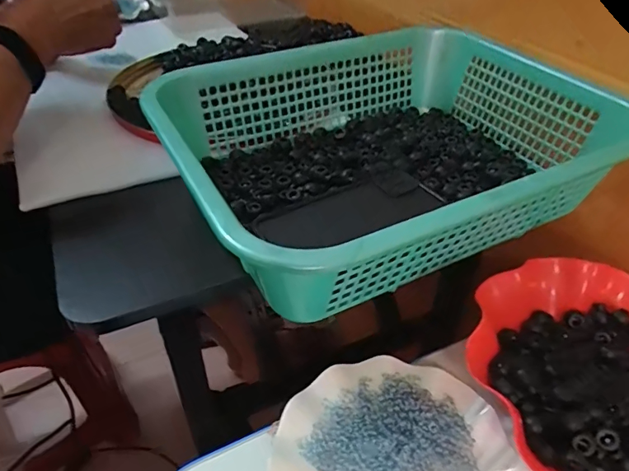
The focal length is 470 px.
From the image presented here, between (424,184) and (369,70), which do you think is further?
(369,70)

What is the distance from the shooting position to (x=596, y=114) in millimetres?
441

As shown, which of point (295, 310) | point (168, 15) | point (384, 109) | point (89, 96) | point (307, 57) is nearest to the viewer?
point (295, 310)

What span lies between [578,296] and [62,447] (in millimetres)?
963

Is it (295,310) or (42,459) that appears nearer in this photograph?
(295,310)

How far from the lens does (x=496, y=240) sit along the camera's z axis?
1.323ft

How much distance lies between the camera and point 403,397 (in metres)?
0.387

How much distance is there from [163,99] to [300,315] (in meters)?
0.259

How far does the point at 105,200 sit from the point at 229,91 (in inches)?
6.67

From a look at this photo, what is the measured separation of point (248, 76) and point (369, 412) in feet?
1.125

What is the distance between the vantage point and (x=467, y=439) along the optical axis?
372 mm

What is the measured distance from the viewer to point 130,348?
1108 millimetres

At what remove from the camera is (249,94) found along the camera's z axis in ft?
1.598

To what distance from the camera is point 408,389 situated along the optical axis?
1.295 ft

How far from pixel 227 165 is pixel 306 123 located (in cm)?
11.5

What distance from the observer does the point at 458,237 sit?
1.161 feet

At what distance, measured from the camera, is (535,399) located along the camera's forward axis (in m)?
0.363

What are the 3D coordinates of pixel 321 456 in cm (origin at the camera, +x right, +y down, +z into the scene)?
(0.5, 17.2, 36.3)

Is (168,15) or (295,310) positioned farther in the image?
(168,15)

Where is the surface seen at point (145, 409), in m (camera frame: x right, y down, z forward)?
(-0.447, 0.461, 1.222)

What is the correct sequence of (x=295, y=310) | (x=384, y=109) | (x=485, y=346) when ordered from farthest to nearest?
(x=384, y=109) > (x=485, y=346) > (x=295, y=310)

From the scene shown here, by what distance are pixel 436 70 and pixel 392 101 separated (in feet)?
0.201

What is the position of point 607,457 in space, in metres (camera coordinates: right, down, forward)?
(0.201, 0.153, 0.327)
